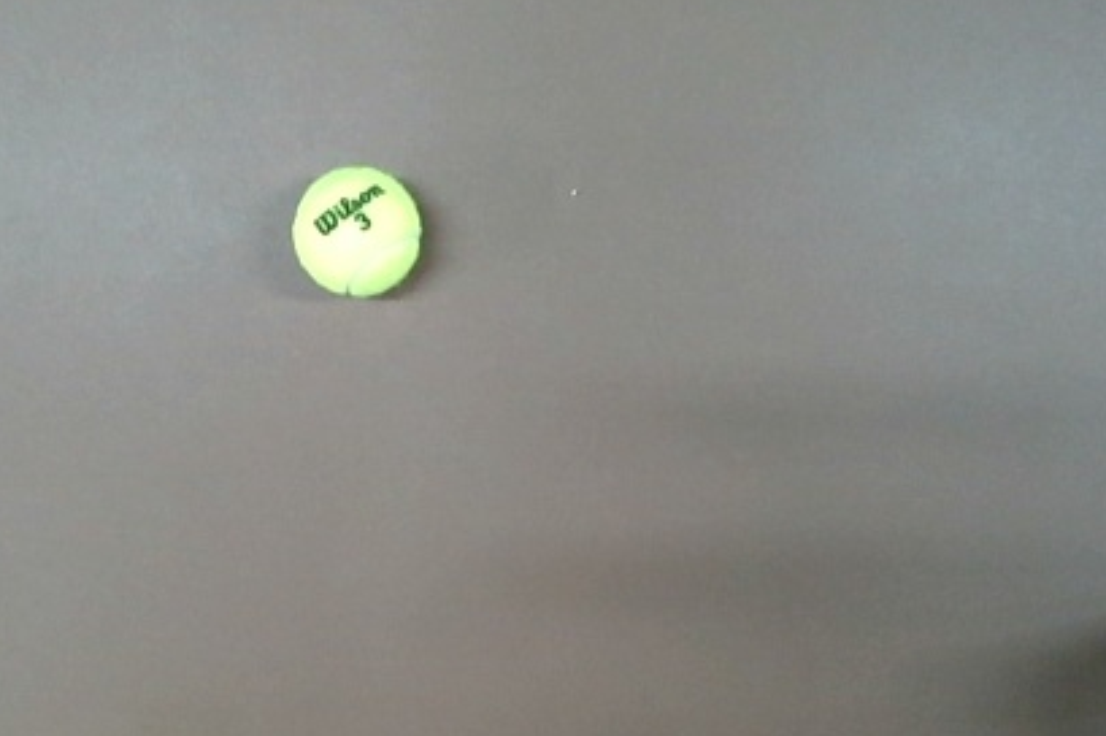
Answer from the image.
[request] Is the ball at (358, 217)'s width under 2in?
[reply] nope
